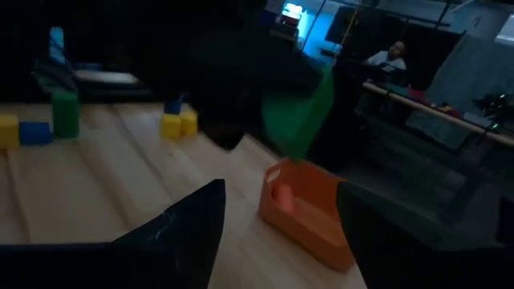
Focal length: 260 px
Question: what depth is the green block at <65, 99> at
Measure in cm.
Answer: 35.0 cm

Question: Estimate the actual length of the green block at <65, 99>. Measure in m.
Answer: 0.065 m

